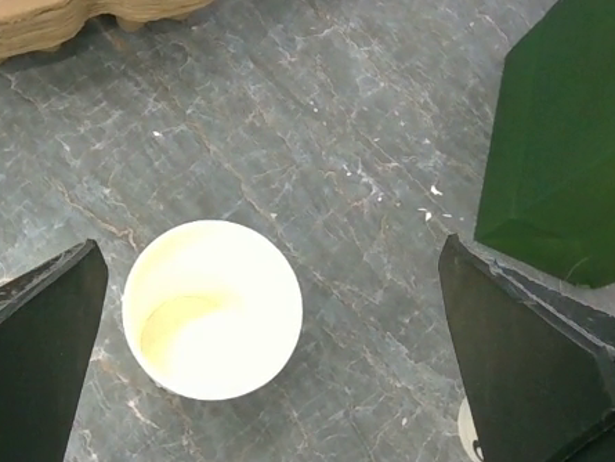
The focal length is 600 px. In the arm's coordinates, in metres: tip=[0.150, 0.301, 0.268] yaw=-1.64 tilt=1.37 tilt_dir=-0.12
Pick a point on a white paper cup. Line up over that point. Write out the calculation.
White paper cup: at (213, 289)
Where the gripper would land: (169, 396)
Error right in the image: about 0.021 m
Error up in the image: about 0.064 m
Image right, in the arm's axes = (cos(yaw), sin(yaw)) = (cos(-1.64), sin(-1.64)) = (-0.069, -0.998)
Image up, in the arm's axes = (-sin(yaw), cos(yaw)) = (0.998, -0.069)
Move = error right * image right + error up * image up = 0.021 * (-0.069, -0.998) + 0.064 * (0.998, -0.069) = (0.062, -0.025) m
Target = tip + move = (0.150, 0.301) + (0.062, -0.025) = (0.212, 0.276) m
Distance to move = sqrt(0.062^2 + (-0.025)^2) = 0.067 m
Lined up to begin with (within 0.02 m)? 0.067 >= 0.02, so no
